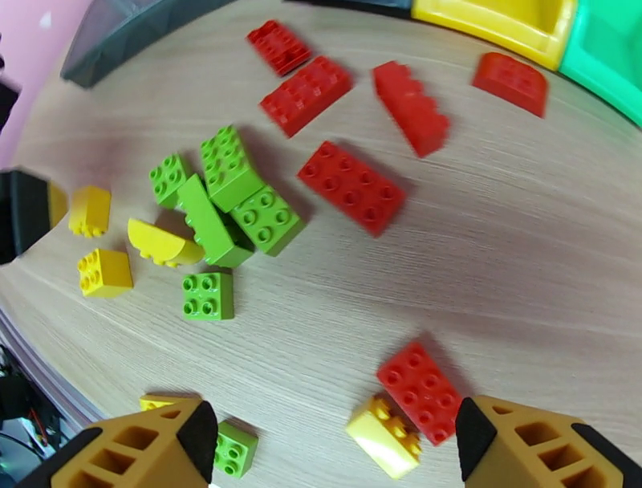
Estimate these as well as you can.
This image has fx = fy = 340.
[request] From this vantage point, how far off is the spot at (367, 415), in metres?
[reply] About 0.172 metres.
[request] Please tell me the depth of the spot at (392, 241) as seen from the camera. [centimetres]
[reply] That's 21.5 centimetres.
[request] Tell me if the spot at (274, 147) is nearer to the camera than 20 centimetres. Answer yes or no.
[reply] no
